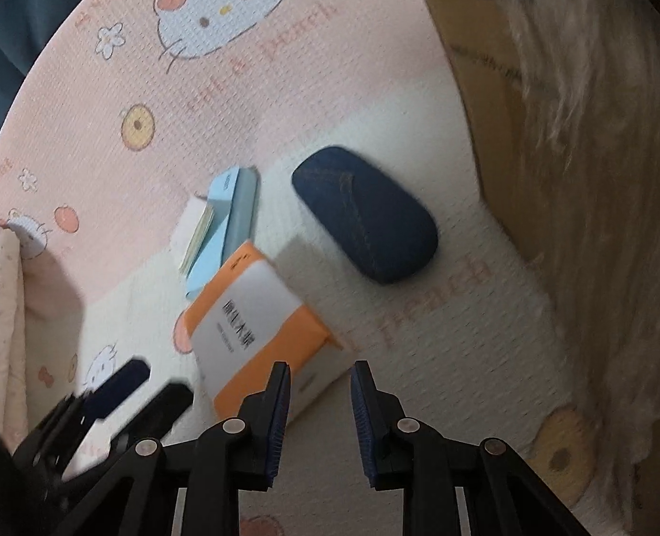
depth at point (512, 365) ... 11.7 centimeters
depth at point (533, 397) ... 10.4 centimeters
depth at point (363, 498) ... 11.7 centimeters
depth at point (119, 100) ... 21.9 centimeters
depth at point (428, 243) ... 16.0 centimeters
